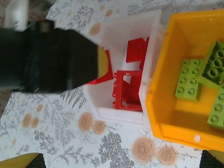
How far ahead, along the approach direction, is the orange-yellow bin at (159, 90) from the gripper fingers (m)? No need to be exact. Around 0.18 m
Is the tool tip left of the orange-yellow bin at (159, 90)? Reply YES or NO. YES
